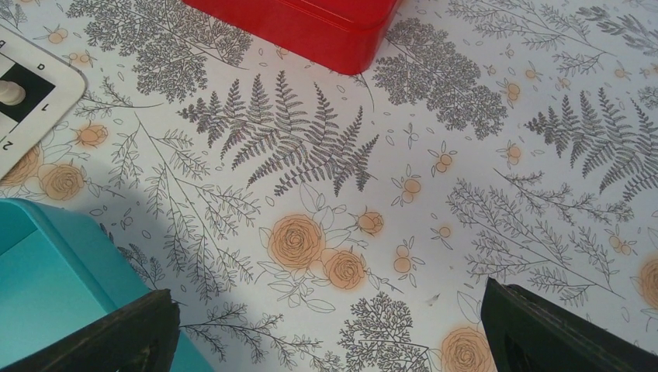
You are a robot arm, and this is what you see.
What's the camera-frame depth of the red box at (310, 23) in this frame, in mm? 240 mm
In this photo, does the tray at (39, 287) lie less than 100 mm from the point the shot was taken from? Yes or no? No
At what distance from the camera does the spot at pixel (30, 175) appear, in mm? 238 mm
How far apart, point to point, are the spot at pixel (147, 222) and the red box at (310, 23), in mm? 186 mm
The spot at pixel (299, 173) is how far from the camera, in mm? 256 mm
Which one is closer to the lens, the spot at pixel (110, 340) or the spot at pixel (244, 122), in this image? The spot at pixel (110, 340)
